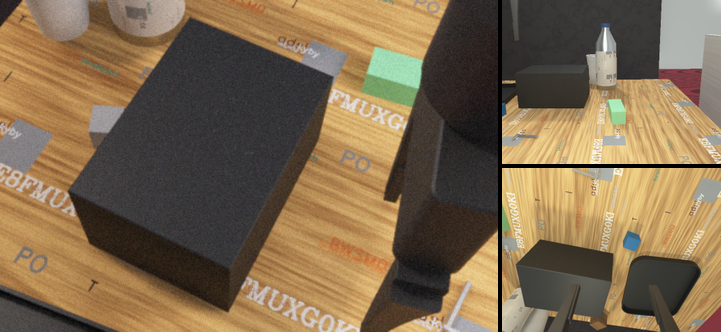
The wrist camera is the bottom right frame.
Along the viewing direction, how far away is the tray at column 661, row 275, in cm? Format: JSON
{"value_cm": 36.4}
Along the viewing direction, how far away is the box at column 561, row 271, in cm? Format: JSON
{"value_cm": 25.3}
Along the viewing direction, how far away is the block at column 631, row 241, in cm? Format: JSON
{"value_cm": 28.3}
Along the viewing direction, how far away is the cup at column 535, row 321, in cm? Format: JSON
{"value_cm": 39.6}
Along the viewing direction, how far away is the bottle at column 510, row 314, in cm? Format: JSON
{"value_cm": 32.8}
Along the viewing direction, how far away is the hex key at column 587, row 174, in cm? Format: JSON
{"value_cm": 24.1}
